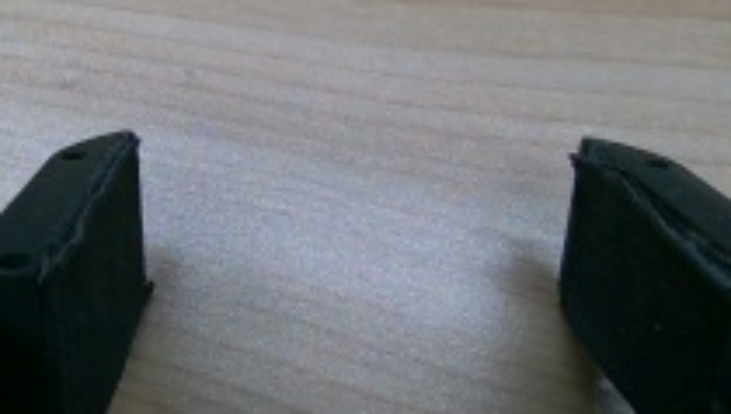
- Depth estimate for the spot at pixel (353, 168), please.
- 11.8 cm, roughly.
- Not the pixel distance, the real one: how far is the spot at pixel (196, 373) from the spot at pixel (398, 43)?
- About 6.4 cm apart.
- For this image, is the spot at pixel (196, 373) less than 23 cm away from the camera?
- yes
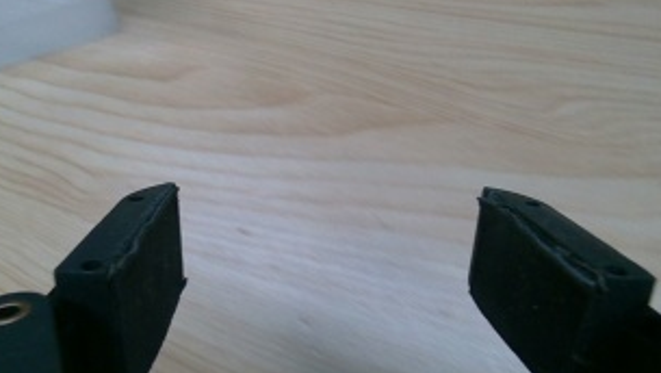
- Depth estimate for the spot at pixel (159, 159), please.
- 17.5 cm, roughly.
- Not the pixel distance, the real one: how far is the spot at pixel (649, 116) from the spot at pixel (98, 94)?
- About 22.2 cm apart.
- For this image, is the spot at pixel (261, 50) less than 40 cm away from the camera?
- yes
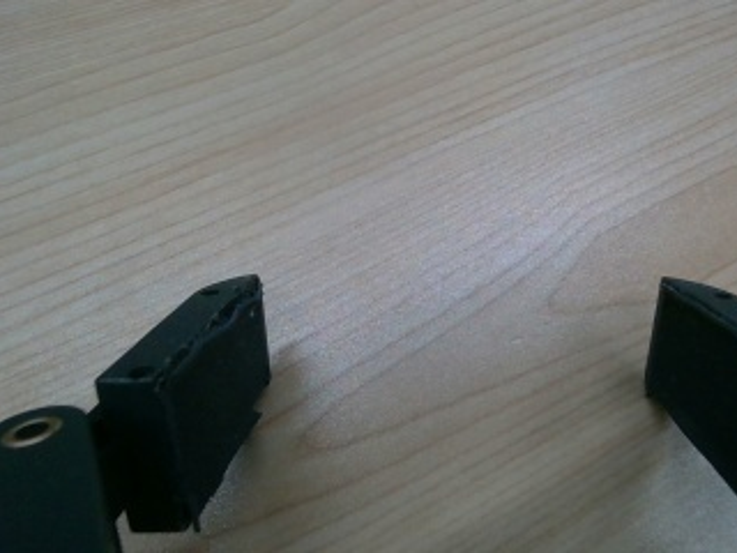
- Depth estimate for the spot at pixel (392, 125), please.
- 13.8 cm, roughly.
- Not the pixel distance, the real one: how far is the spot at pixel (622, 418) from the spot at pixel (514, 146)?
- About 7.4 cm apart.
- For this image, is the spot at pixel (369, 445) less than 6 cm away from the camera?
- no
